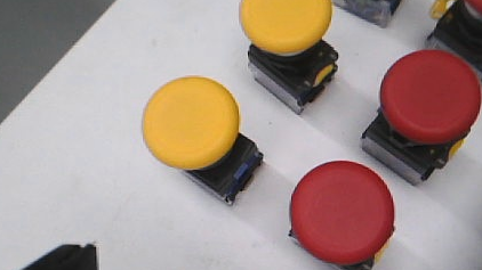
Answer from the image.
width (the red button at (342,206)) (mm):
37
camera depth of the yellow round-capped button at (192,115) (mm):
214
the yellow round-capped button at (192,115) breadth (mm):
37
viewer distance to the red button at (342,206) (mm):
202
